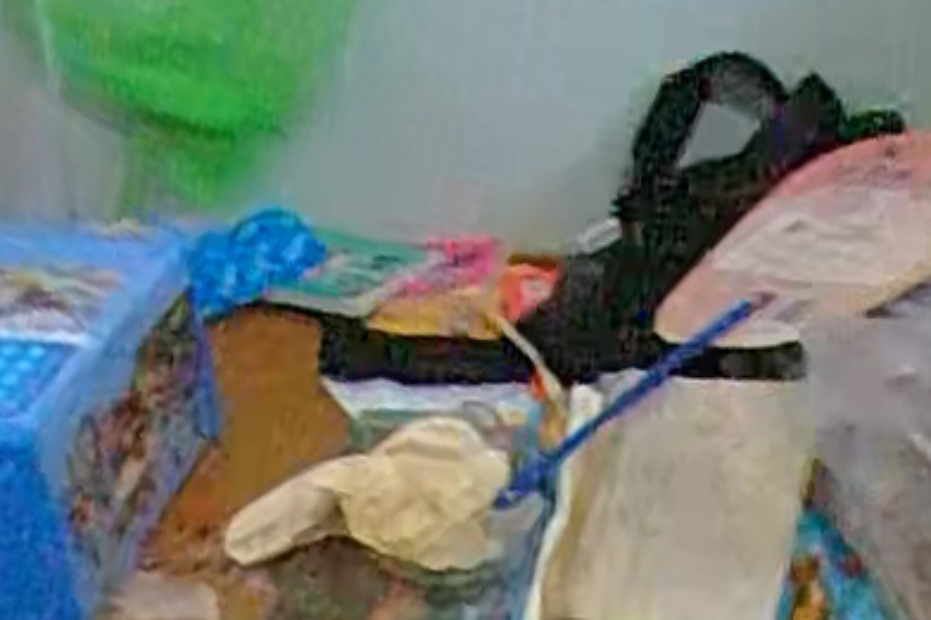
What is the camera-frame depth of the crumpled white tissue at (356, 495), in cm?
71.9
